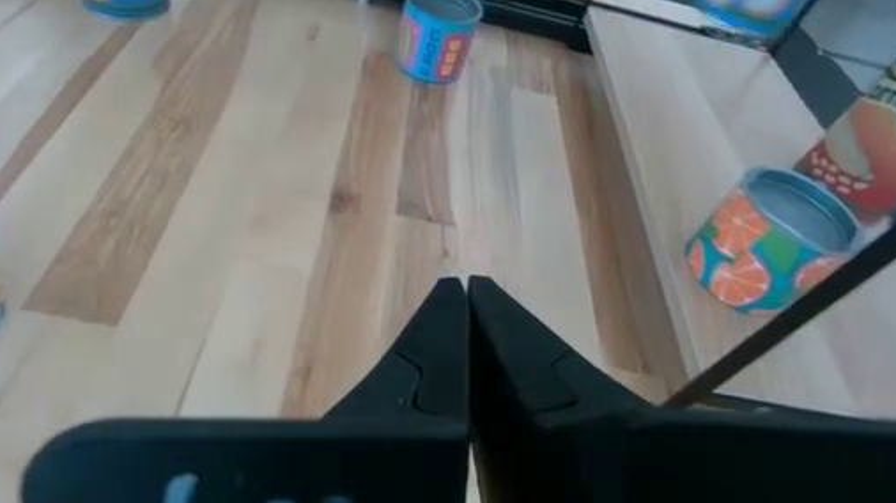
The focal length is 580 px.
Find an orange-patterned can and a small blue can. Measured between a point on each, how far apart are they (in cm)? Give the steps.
Orange-patterned can: pixel (888, 144), depth ≈ 38.3 cm
Small blue can: pixel (440, 7), depth ≈ 49.8 cm
Gap across the image ≈ 32.2 cm
Depth gap = 49.8 - 38.3 = 11.5 cm
Distance = √(gap across the image² + depth gap²) = √(32.2² + 11.5²) = 34.2 cm
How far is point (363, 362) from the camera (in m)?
0.31
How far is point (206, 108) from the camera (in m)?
0.42
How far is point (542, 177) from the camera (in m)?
0.45
